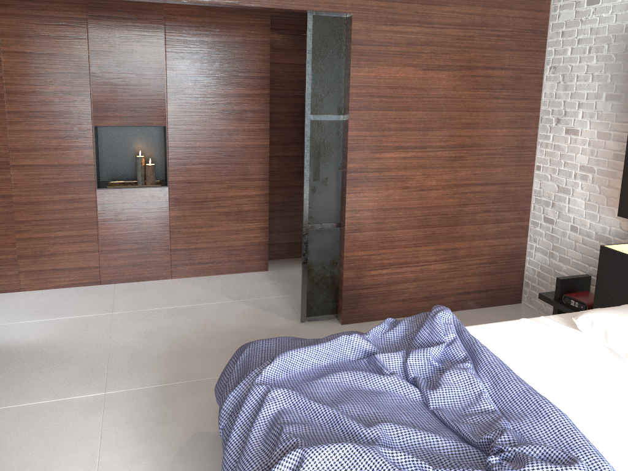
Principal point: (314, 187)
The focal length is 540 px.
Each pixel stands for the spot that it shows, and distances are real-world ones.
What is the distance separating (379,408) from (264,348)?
620mm

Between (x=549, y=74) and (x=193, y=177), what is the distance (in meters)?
2.86

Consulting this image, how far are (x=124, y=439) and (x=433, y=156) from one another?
2.54 meters

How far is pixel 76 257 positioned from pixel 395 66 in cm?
290

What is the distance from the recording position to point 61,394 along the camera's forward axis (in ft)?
9.46

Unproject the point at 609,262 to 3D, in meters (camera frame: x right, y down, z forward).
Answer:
(1.69, 0.43, 3.09)

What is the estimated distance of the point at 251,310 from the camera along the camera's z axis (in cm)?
402

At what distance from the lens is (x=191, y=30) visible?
430 cm

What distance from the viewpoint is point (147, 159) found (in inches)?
174

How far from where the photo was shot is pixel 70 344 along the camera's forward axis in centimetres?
342

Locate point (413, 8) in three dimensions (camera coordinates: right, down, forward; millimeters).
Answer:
(646, -1167, 3536)

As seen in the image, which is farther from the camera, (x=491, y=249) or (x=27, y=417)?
(x=491, y=249)

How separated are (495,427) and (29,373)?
258cm

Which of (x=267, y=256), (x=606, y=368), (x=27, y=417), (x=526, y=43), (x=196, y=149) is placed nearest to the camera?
(x=606, y=368)

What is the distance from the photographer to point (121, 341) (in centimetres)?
348

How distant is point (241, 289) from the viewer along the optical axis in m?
4.42

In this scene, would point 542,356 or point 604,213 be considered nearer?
point 542,356

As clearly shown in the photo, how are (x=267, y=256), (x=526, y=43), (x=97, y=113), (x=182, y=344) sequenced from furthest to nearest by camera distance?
(x=267, y=256)
(x=97, y=113)
(x=526, y=43)
(x=182, y=344)

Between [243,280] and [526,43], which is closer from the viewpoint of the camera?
[526,43]

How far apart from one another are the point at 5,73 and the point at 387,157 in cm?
284

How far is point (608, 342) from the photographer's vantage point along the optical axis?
2.52m

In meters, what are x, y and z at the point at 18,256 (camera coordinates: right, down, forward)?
(-2.30, 0.54, 4.21)

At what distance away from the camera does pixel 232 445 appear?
1.83 meters
